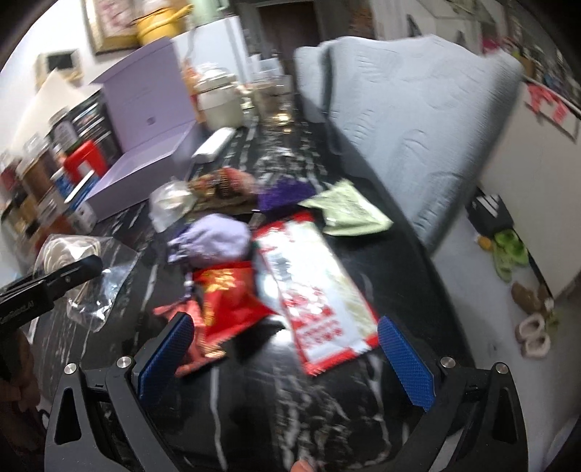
* **depth reading for the surface at (202, 156):** 35.8 centimetres.
* **lens-to-surface at (348, 393) distance:** 11.5 centimetres.
* **the surface at (415, 153) to the surface at (198, 80) dist:** 48.8 centimetres.
* **lens-to-surface at (179, 133) distance:** 44.5 centimetres.
* **camera range to the surface at (276, 112):** 40.4 centimetres.
* **distance from camera to the surface at (186, 390):** 12.8 centimetres.
* **farther of the surface at (198, 80) and the surface at (415, 153):** The surface at (198, 80).
* **straight-line distance the surface at (202, 156) to the surface at (276, 112):** 18.2 centimetres.
